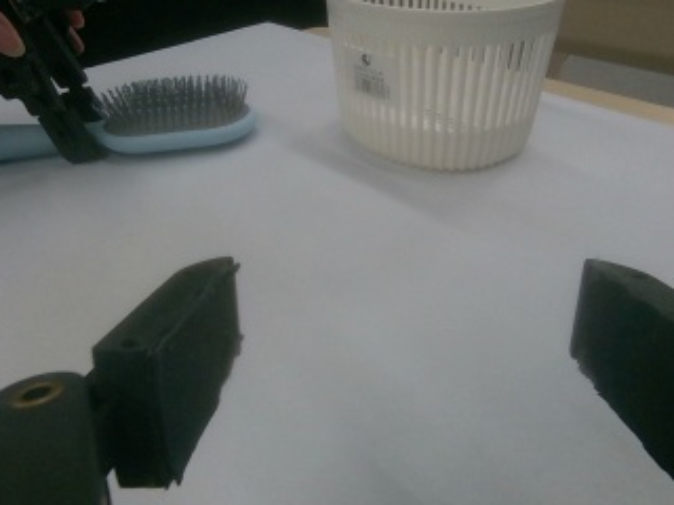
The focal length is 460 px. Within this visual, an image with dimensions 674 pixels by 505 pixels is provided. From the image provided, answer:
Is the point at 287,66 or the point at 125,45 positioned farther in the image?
the point at 125,45

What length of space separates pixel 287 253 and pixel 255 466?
0.386 feet

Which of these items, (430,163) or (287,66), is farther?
(287,66)

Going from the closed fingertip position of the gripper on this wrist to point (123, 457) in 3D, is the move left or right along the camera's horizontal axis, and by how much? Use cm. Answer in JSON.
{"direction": "left", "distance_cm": 4.6}

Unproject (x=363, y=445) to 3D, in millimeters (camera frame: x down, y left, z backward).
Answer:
(70, -10, -166)

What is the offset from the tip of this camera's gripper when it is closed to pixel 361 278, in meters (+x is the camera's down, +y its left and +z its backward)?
(0.007, 0.003, -0.122)

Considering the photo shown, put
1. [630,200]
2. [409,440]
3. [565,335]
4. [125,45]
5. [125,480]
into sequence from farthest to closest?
[125,45], [630,200], [565,335], [409,440], [125,480]

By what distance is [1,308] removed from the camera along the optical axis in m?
0.233

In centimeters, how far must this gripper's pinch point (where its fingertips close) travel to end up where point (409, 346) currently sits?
9.5

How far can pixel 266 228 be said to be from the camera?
0.891 ft

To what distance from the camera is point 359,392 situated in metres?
0.183

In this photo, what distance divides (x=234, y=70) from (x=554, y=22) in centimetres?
32.4

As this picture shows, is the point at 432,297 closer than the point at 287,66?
Yes

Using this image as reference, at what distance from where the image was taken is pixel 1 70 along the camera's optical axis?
287mm

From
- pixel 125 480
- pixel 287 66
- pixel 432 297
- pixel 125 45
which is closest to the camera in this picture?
pixel 125 480

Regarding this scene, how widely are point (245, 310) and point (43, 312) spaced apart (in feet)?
0.325

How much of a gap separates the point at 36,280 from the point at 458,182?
9.81 inches

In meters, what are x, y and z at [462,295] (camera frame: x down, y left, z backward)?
(0.021, -0.061, -0.220)

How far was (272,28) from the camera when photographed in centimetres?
59.4

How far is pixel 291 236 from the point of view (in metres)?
0.264

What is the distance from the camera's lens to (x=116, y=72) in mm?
486

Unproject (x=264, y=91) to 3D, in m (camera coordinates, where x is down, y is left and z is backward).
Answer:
(-0.151, 0.068, -0.434)

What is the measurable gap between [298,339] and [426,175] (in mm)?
156

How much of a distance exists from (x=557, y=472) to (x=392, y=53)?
230 millimetres

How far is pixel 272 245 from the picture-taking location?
26.0 centimetres

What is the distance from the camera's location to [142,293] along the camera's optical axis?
23.6 cm

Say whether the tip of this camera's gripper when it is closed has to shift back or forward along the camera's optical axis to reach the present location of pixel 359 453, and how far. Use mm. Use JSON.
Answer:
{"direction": "forward", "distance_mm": 52}
